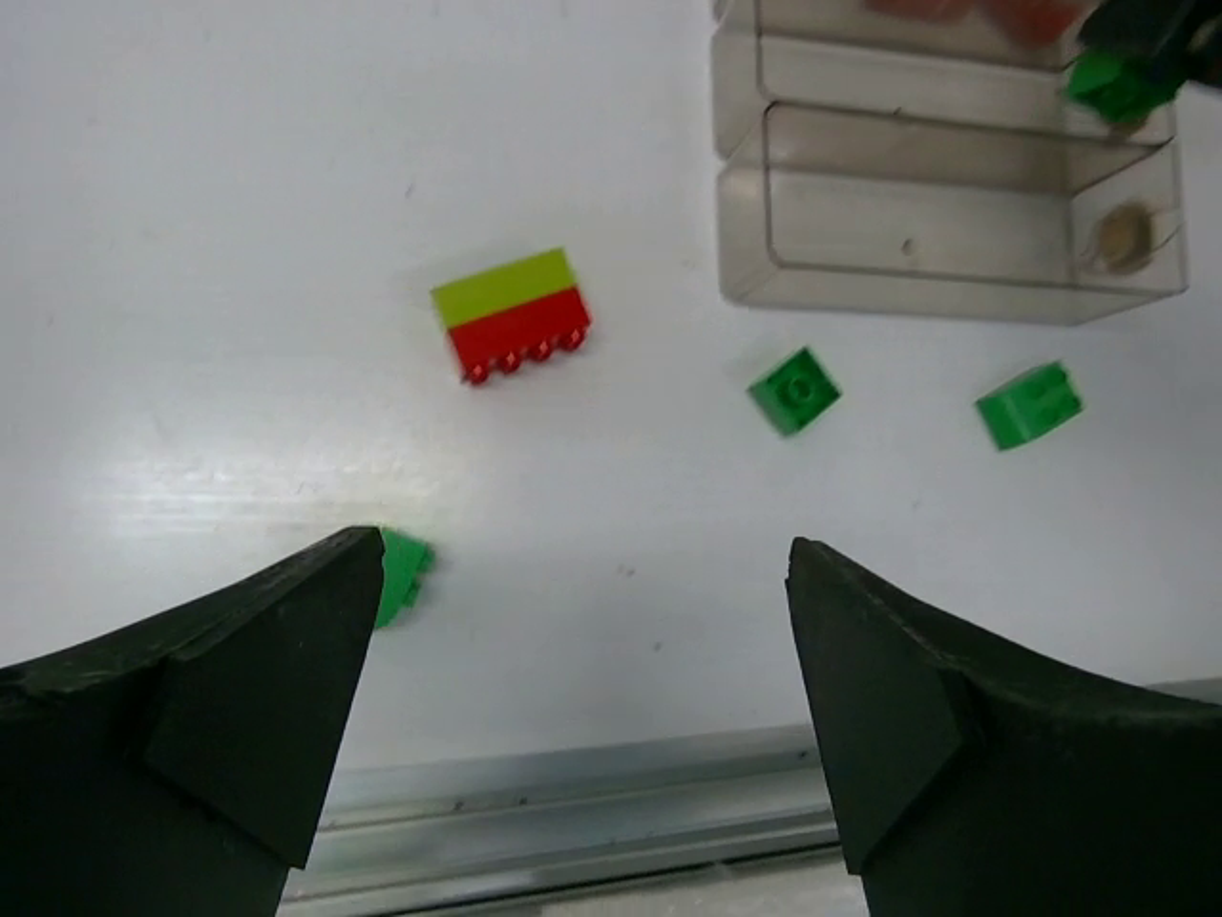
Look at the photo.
Operator: As the camera sees it, on which side, left or right, is the yellow-green brick located at (531, 277) free to be touched without a sideways swipe also catching the green brick located at (795, 392)?
Robot: Left.
Operator: With columns numbered from the left edge, is the column shift that would bring the green brick located at (795, 392) to the centre negative or positive?
Robot: Negative.
